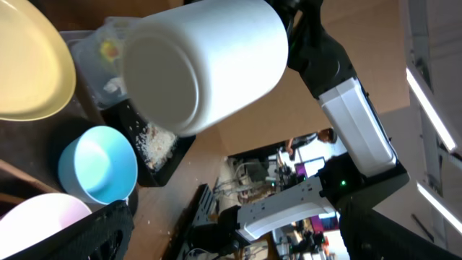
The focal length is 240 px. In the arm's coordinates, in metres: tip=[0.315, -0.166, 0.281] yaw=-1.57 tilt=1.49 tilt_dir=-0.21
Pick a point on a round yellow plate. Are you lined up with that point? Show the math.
Round yellow plate: pixel (37, 71)
Where the gripper would land if it went straight down: left of the image
Gap right in the image ≈ -0.053 m, ignoring height (the point only appears right of the landing spot because of the viewpoint)
Gap up in the image ≈ 0.256 m
Image right, in the arm's axes = (cos(yaw), sin(yaw)) = (cos(-1.57), sin(-1.57)) = (0.001, -1.000)
Image up, in the arm's axes = (-sin(yaw), cos(yaw)) = (1.000, 0.001)
Move = gap right × image right + gap up × image up = -0.053 × (0.001, -1.000) + 0.256 × (1.000, 0.001) = (0.256, 0.053) m
New position = tip + move = (0.315, -0.166) + (0.256, 0.053) = (0.571, -0.113) m
Distance to move = √(0.256² + 0.053²) = 0.261 m
Lined up (within 0.02 m)? 0.261 ≥ 0.02, so no
